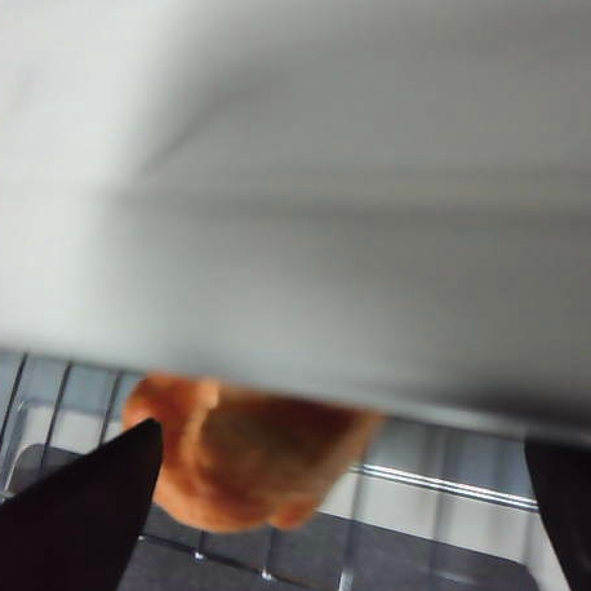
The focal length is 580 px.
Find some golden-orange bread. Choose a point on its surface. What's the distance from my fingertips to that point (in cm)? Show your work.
Where the fingertips would meet: pixel (347, 436), depth ≈ 12.3 cm
Golden-orange bread: pixel (253, 458), depth ≈ 14.0 cm
Ahead = object depth - fingertip depth = 14.0 - 12.3 = 1.7 cm
Right of the fingertips ≈ -2.3 cm
Down from the fingertips ≈ 0.9 cm
Straight-line distance = √(ahead² + right² + down²) = √(1.7² + (-2.3)² + 0.9²) = 3.0 cm
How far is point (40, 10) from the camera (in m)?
0.181
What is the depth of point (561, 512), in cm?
10.5
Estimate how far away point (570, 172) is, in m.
0.111
